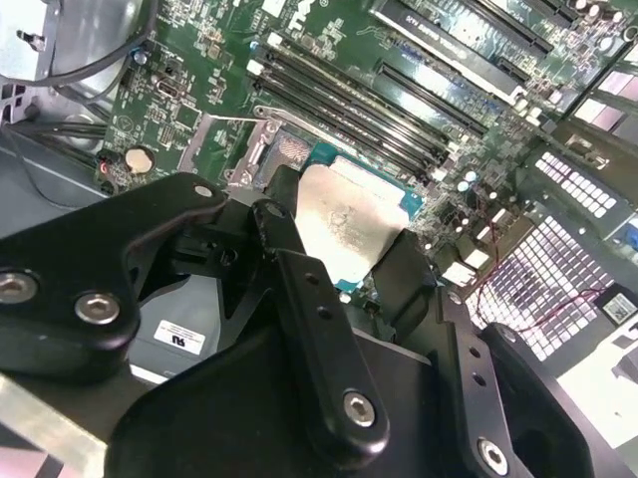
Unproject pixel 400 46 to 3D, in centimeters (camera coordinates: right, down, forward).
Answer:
(5.5, -12.6, 26.0)

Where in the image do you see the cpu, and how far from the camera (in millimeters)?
(349, 224), 145 millimeters

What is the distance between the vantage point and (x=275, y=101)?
28.1 cm

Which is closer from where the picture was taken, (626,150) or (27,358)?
(27,358)

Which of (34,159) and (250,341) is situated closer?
(250,341)

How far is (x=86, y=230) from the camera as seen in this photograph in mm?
74

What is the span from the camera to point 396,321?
131 mm

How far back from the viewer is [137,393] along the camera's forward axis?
0.061 meters

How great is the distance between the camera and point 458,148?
294mm

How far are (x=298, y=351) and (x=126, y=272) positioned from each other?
0.034 meters

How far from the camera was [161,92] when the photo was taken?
28.0 cm

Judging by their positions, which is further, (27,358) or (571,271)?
(571,271)

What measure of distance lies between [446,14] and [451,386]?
0.247 meters

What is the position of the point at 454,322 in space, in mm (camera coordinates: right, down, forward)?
(36, 22, 103)

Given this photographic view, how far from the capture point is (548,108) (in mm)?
275

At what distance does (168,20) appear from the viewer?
257 millimetres

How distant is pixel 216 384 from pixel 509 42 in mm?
282
